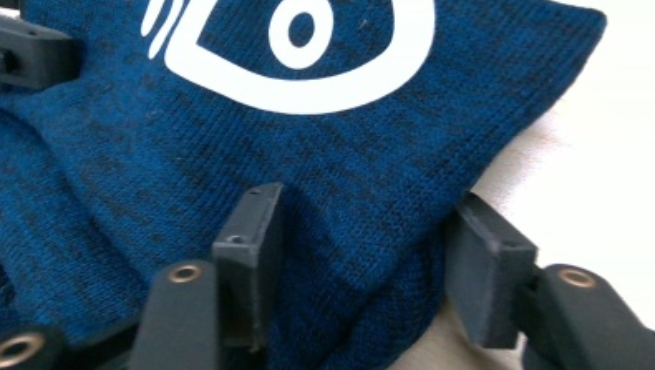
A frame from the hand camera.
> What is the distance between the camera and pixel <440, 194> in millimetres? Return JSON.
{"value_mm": 81}
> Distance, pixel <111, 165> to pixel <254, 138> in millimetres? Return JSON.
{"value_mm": 64}
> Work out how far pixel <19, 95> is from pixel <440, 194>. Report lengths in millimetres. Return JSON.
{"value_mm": 197}
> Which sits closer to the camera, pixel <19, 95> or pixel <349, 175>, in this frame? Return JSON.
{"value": "pixel <349, 175>"}
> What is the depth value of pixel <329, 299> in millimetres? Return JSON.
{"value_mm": 89}
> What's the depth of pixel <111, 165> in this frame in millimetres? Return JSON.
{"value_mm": 134}
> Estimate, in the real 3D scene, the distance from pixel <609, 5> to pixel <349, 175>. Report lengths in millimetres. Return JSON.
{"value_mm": 116}
